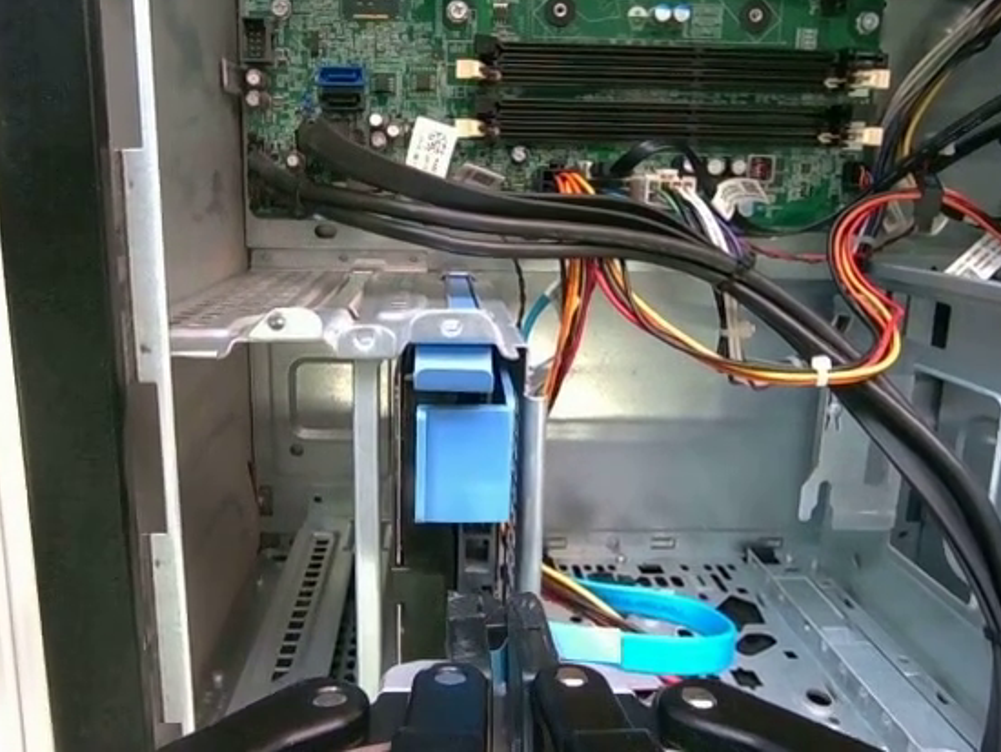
The physical length of the blue bracket located at <463, 450> comes to roughly 1.6 in.
In reality, the blue bracket located at <463, 450> is 0.8 in wide.
Of the blue bracket located at <463, 450> and the motherboard, the camera is closer to the blue bracket.
